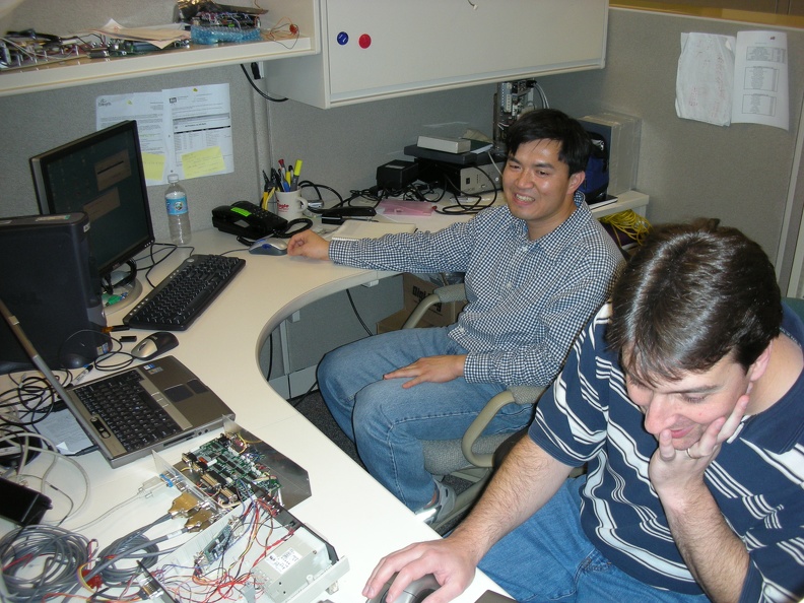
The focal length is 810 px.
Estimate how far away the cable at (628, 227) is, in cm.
279.5
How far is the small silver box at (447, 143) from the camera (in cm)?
294.8
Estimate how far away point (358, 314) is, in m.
2.808
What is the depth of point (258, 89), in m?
2.400
